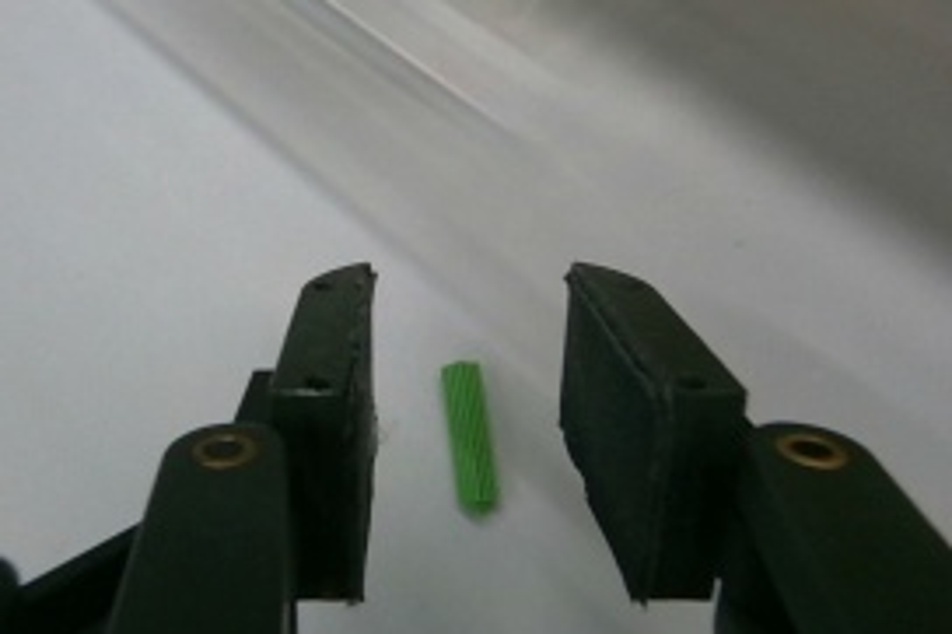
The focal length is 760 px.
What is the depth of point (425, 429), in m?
0.134
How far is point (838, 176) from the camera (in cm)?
14.6
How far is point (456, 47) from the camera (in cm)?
16.7
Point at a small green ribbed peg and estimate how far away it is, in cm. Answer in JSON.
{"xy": [470, 436], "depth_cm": 13.0}
